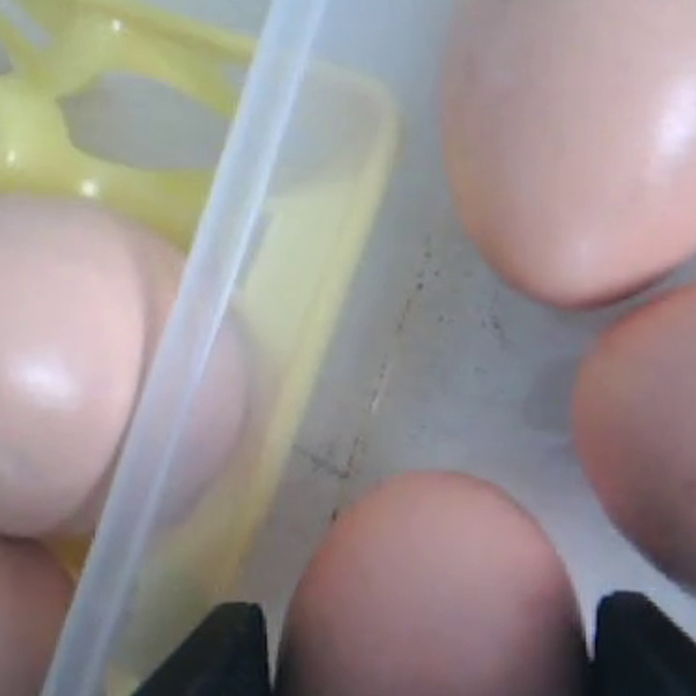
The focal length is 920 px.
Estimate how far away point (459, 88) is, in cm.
11.3
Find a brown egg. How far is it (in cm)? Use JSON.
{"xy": [430, 689], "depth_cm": 9.9}
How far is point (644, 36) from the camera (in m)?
0.099
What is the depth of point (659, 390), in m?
0.108
